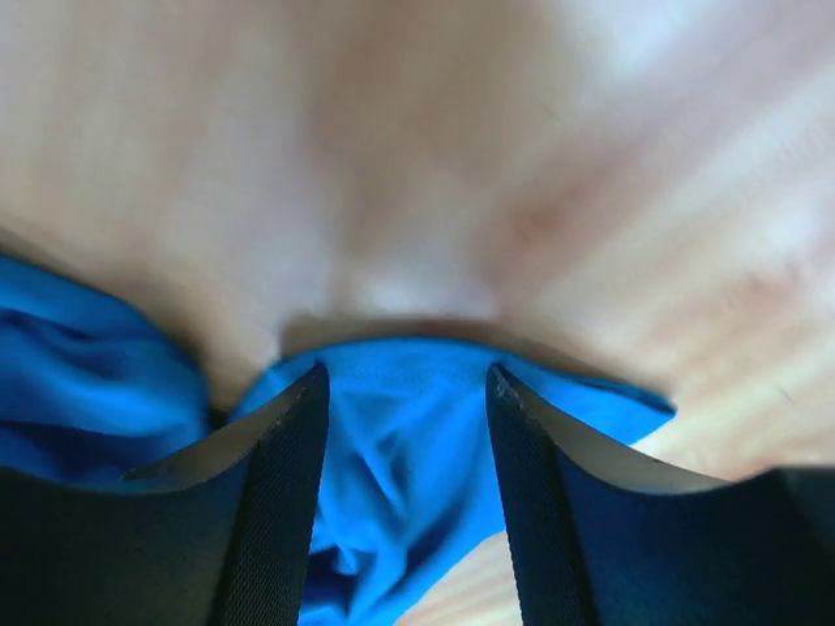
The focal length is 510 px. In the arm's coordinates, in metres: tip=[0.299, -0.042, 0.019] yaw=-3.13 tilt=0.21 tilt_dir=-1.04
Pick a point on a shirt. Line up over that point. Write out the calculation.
Shirt: at (393, 471)
Going straight down, the gripper lands at: (408, 377)
Offset right in the image: about -0.006 m
Offset up in the image: about -0.046 m
Image right, in the arm's axes = (cos(yaw), sin(yaw)) = (cos(-3.13), sin(-3.13)) = (-1.000, -0.012)
Image up, in the arm's axes = (-sin(yaw), cos(yaw)) = (0.012, -1.000)
Move = offset right * image right + offset up * image up = -0.006 * (-1.000, -0.012) + (-0.046) * (0.012, -1.000) = (0.005, 0.046) m
Goal = tip + move = (0.299, -0.042) + (0.005, 0.046) = (0.304, 0.004) m
Length of the move = sqrt(0.005^2 + 0.046^2) = 0.046 m
Lined up already (within 0.02 m)? 0.046 >= 0.02, so no
